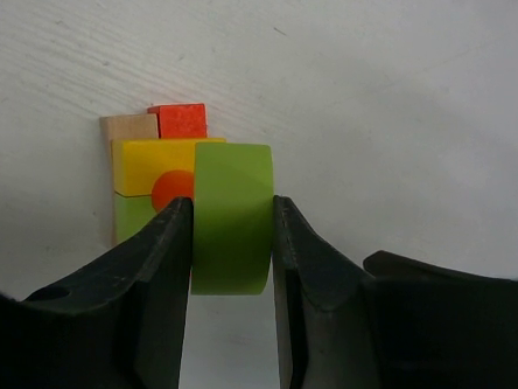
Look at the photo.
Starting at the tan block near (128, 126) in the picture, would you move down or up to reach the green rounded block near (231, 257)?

down

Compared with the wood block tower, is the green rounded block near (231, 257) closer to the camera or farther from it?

closer

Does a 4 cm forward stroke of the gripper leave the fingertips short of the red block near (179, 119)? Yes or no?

yes

